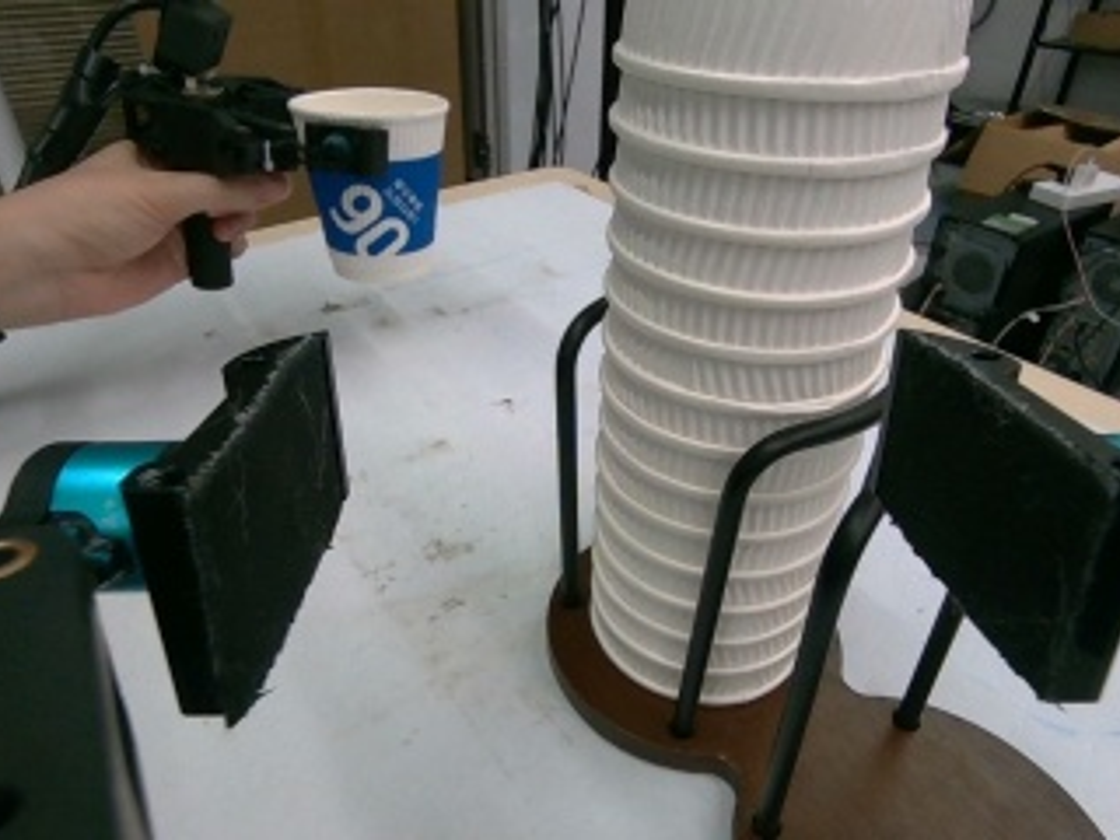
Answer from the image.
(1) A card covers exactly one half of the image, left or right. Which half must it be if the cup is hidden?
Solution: left
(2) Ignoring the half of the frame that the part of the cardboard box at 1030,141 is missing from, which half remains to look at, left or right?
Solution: right
